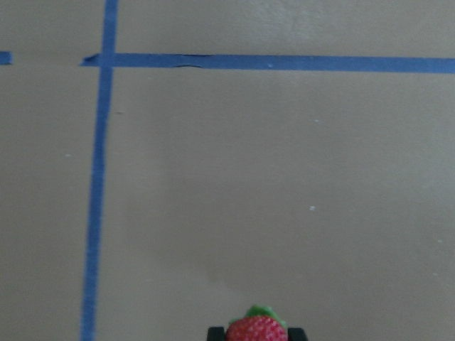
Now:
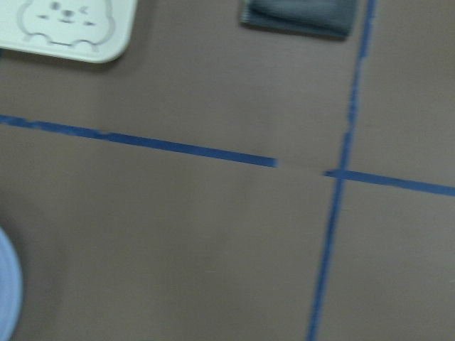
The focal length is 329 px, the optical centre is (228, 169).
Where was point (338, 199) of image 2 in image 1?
[107, 98]
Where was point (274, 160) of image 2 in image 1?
[6, 54]
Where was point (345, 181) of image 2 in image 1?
[113, 70]
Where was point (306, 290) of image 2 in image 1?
[70, 244]
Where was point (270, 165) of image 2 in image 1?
[3, 63]
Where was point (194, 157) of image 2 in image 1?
out of view
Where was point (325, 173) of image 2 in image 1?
[83, 62]
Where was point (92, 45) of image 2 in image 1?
out of view
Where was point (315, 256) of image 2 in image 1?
[78, 189]
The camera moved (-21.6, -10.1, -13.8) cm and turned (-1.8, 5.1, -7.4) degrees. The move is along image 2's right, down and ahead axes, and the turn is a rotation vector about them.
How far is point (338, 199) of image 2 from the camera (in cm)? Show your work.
Same point in image 1: (107, 98)
Lens distortion: small
With the camera's turn undone = (107, 98) rotated by (1.8, -5.1, 7.4) degrees = (83, 67)
Disparity in x = 83 - 338 = -255 px
Pixels from centre = 83 - 228 = -145 px
Depth = (focal length * move right - pixels from centre * move ahead) / disparity = (329 * (-21.6) - (-145) * (-13.8)) / (-255) = (-7106.4 - 2001) / (-255) = -9107.4 / (-255) = 35.7 cm
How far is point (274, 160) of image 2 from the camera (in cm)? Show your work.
Same point in image 1: (6, 54)
Lens distortion: small
With the camera's turn undone = (6, 54) rotated by (1.8, -5.1, 7.4) degrees = (-24, 2)
Disparity in x = -24 - 274 = -298 px
Pixels from centre = -24 - 228 = -252 px
Depth = (focal length * move right - pixels from centre * move ahead) / disparity = (329 * (-21.6) - (-252) * (-13.8)) / (-298) = (-7106.4 - 3477.6) / (-298) = -10584 / (-298) = 35.5 cm
